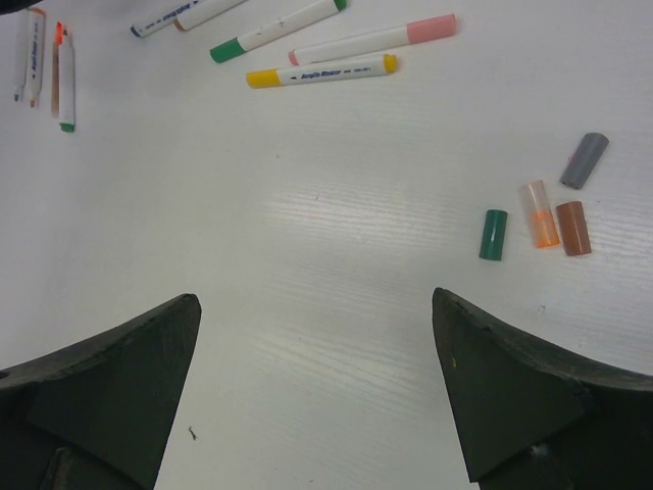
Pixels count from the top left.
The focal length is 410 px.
The depth at the yellow pen at (x=321, y=71) is 29 centimeters.
A string stretched from the pink pen at (x=372, y=39) to the yellow pen at (x=321, y=71) would measure 4 centimeters.
From the spot at pixel (x=174, y=34) to the spot at pixel (x=379, y=286) it is 30 centimeters.
Comparing how far the pink pen at (x=372, y=39) and the spot at pixel (x=143, y=117) are from the camera, the farther is the spot at pixel (x=143, y=117).
The spot at pixel (x=259, y=177) and the spot at pixel (x=143, y=117) are 15 centimeters apart.
